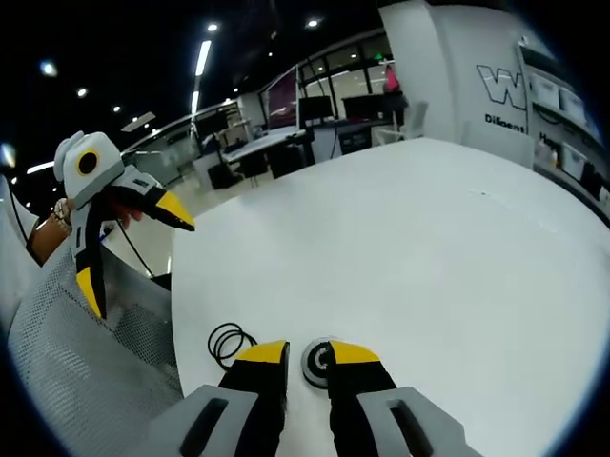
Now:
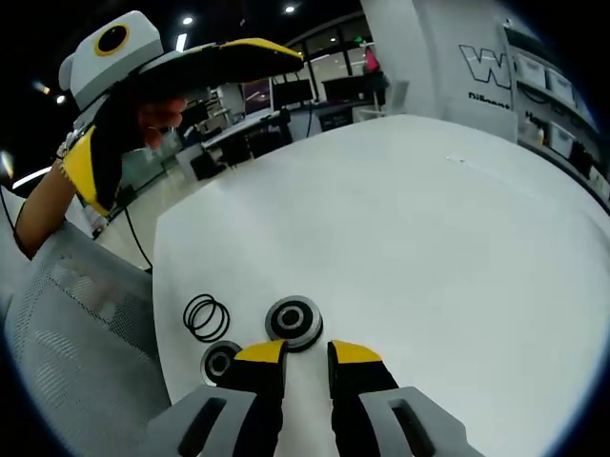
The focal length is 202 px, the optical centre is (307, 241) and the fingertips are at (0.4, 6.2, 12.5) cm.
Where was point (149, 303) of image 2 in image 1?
[166, 320]
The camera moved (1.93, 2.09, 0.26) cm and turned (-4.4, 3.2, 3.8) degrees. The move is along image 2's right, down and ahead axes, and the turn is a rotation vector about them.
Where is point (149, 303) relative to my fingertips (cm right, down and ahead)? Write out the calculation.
Match in image 1: (166, 320)
Lens distortion: too large to triangulate
Depth by eye ≈ 21.5 cm
Right of the camera ≈ -23.0 cm
Down from the camera ≈ 8.9 cm
Offset = (right, down, depth) - fingertips = (-23.0, 8.9, 21.5) - (0.4, 6.2, 12.5) = (-23.4, 2.7, 9.0) cm
Would closing now pinch that exact spot? no
